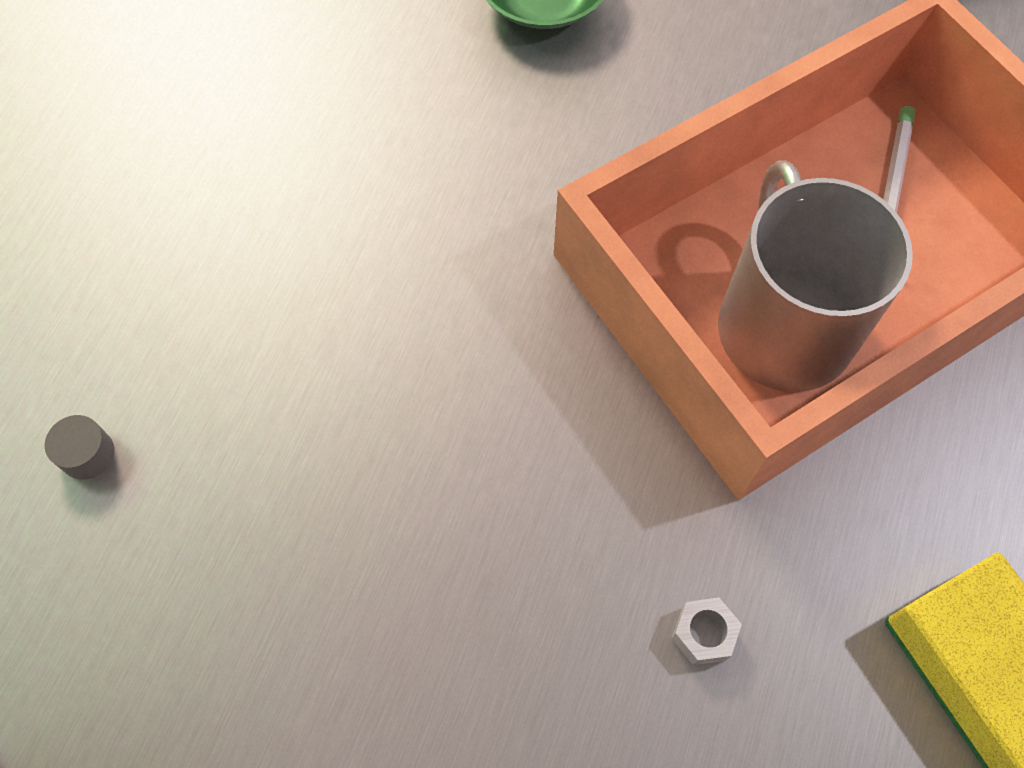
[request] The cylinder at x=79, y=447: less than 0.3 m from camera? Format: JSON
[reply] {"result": false}
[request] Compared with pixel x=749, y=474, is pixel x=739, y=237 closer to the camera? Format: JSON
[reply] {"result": false}
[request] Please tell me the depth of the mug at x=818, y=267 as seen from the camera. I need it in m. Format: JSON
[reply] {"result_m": 0.66}
